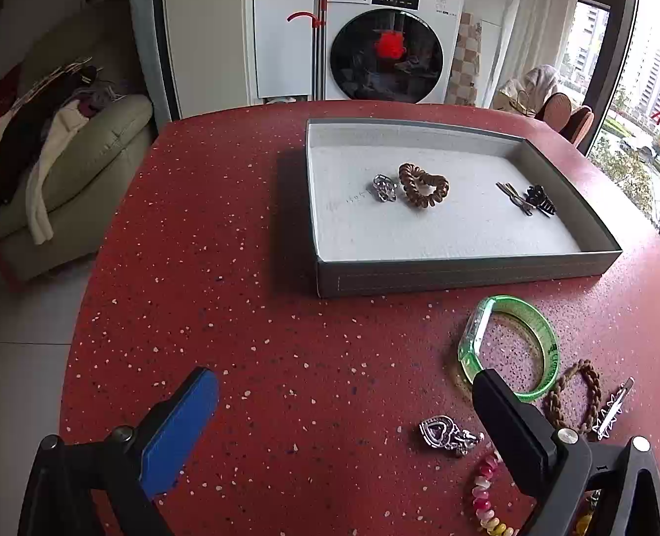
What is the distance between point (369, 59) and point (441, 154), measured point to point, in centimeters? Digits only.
102.8
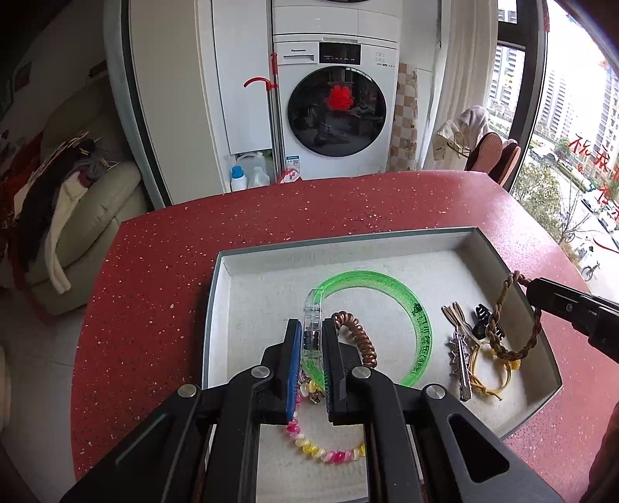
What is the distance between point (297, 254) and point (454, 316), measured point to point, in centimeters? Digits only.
16.2
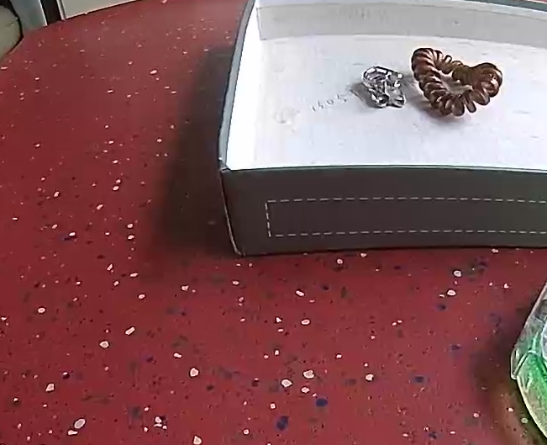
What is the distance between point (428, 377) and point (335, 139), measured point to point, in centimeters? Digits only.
11.7
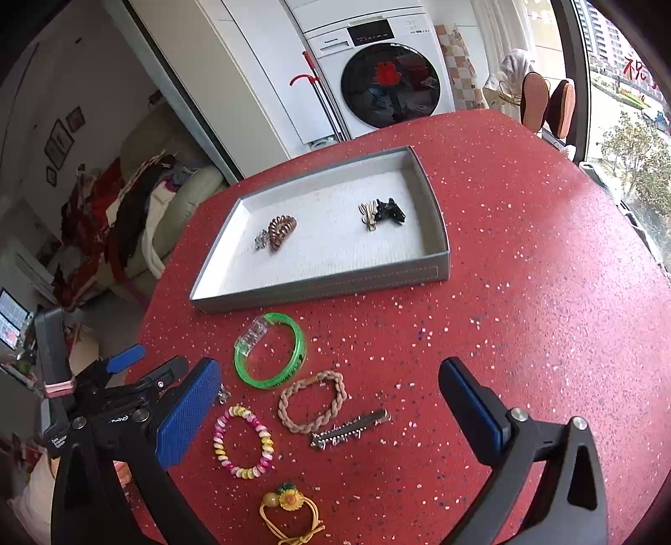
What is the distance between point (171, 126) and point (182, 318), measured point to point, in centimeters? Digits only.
148.8
